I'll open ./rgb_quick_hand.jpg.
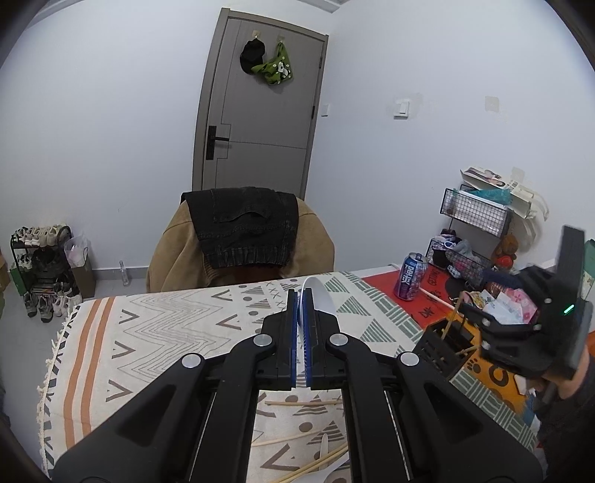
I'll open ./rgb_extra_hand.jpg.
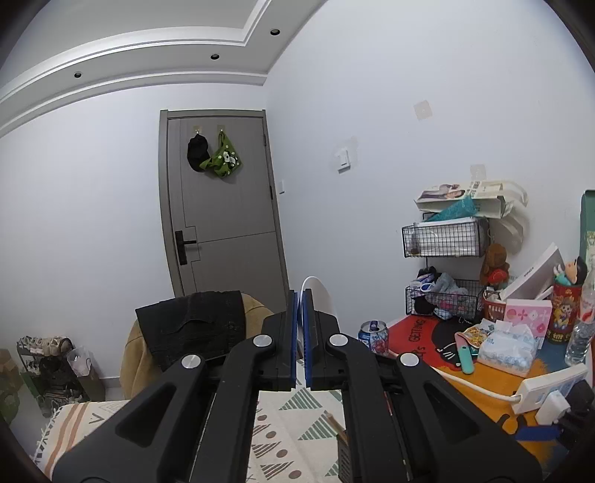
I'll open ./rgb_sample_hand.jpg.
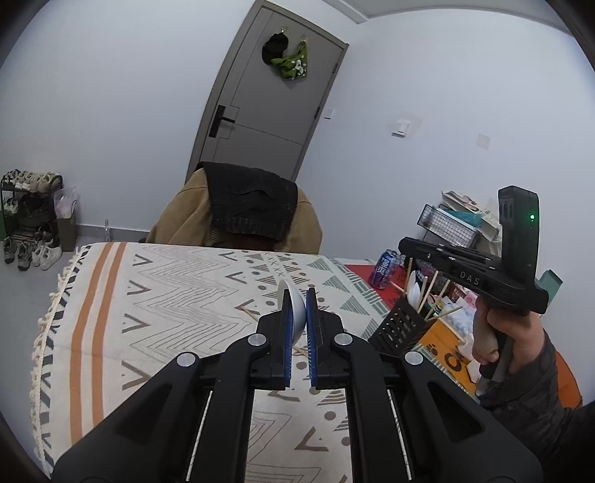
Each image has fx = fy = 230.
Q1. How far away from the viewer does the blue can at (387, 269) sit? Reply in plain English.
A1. Somewhere near 0.619 meters.

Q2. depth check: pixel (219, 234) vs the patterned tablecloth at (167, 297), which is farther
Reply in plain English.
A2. Pixel (219, 234) is further away.

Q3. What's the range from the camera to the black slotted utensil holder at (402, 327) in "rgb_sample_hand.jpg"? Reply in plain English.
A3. I'd estimate 0.352 meters.

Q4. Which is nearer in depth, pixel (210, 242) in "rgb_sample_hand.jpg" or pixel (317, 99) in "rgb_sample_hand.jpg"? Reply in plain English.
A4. The closer one is pixel (210, 242) in "rgb_sample_hand.jpg".

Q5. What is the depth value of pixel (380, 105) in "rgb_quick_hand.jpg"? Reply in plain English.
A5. 1.056 meters.

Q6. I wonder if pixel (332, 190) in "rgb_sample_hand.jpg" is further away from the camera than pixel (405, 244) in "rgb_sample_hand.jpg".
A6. Yes.

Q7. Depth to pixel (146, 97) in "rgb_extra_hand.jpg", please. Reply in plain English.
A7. Looks like 1.258 meters.

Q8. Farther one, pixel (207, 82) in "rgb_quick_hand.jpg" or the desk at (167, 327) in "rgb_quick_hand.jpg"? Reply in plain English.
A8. I'd go with pixel (207, 82) in "rgb_quick_hand.jpg".

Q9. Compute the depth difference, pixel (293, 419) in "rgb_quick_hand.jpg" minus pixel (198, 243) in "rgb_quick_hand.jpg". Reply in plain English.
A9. Close to -0.288 meters.

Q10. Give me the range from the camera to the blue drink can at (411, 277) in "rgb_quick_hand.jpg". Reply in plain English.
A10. The blue drink can at (411, 277) in "rgb_quick_hand.jpg" sits about 0.496 meters away.

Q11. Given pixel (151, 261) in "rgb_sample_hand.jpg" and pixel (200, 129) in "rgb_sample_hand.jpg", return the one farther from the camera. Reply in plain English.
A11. pixel (200, 129) in "rgb_sample_hand.jpg"

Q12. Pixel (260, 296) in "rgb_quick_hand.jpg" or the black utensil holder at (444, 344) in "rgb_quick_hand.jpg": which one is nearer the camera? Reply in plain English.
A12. The black utensil holder at (444, 344) in "rgb_quick_hand.jpg", I think.

